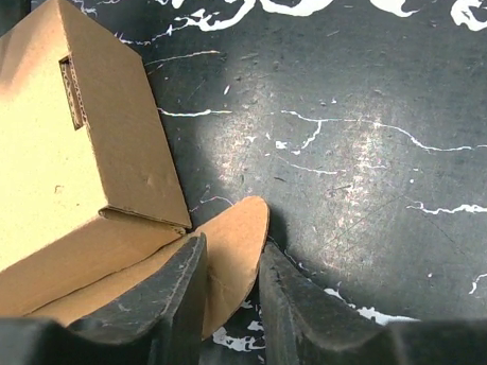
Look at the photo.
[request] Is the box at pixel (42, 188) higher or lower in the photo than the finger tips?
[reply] higher
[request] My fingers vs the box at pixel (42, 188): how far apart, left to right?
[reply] 62 millimeters left
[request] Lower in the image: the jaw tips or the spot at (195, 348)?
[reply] the spot at (195, 348)
